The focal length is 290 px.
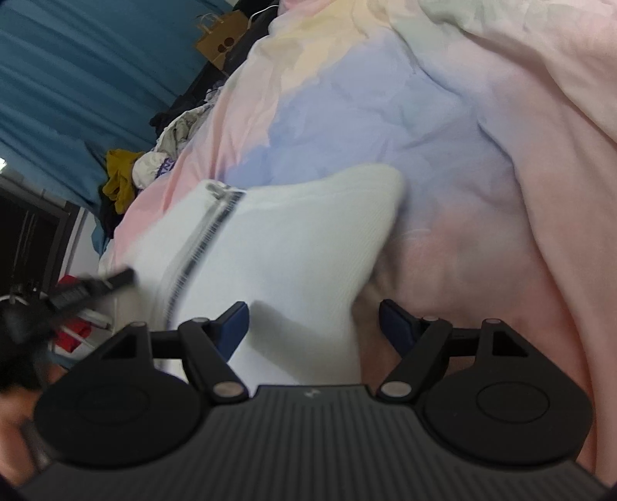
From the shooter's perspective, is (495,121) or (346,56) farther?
(346,56)

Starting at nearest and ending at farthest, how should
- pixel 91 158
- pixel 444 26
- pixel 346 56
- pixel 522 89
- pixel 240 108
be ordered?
pixel 522 89 < pixel 444 26 < pixel 346 56 < pixel 240 108 < pixel 91 158

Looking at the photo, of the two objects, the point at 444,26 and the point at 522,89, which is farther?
the point at 444,26

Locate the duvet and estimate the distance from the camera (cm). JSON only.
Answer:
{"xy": [482, 135], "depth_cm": 15.5}

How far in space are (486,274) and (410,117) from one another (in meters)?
0.133

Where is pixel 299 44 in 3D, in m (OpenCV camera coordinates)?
(-0.023, -0.293, 0.352)

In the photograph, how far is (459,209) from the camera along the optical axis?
0.152 m

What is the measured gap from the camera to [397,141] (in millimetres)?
199

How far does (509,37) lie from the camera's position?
132 mm

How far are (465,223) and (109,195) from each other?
4.502 feet

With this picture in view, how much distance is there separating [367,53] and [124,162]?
1.163 metres

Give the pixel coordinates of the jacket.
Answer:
(292, 239)

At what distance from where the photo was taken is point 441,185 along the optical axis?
16.5 centimetres

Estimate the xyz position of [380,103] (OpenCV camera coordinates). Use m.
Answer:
(0.056, -0.120, 0.222)

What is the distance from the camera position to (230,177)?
1.041ft

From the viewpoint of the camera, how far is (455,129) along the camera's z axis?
170 mm

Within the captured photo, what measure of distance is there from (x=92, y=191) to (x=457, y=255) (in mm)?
1600

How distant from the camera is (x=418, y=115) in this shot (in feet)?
0.636

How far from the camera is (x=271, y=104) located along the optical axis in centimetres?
33.3
